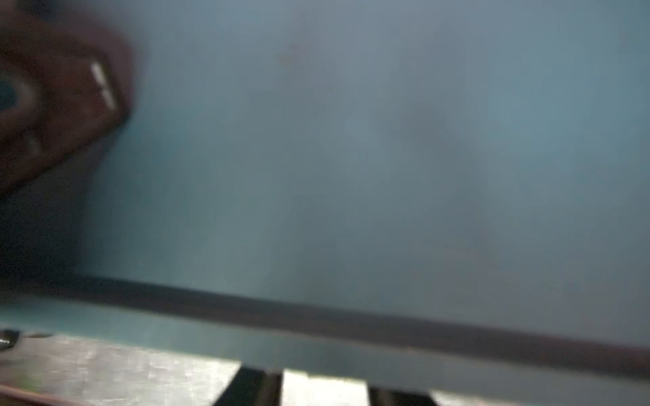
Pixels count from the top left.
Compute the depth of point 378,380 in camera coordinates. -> 1.6 in
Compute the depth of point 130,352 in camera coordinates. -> 10.3 in
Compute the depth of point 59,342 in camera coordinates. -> 10.7 in
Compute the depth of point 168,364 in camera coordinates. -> 10.1 in
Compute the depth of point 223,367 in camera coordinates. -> 10.0 in
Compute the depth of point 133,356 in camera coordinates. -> 10.3 in
